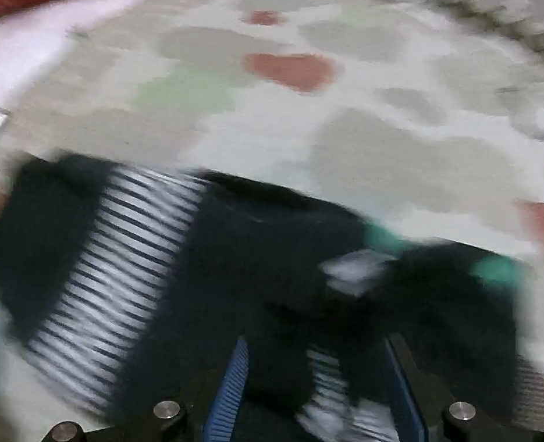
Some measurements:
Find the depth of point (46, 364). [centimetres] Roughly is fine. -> Around 13 centimetres.
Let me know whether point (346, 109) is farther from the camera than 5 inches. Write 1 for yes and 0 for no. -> 1
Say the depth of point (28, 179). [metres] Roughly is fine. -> Around 0.17 metres.
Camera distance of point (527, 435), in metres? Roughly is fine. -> Around 0.06 metres.
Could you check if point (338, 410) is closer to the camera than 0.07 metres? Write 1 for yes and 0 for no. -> 0
